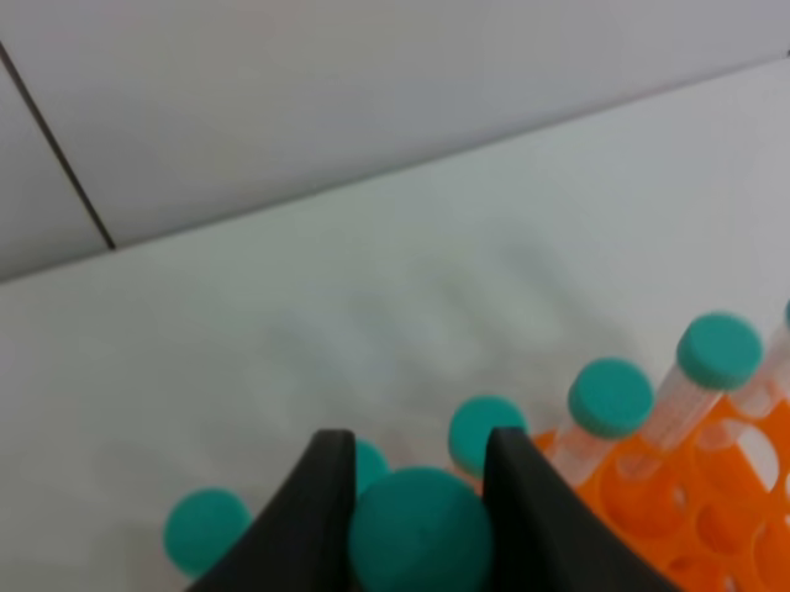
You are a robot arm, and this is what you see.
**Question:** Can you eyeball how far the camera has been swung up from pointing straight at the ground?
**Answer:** 32°

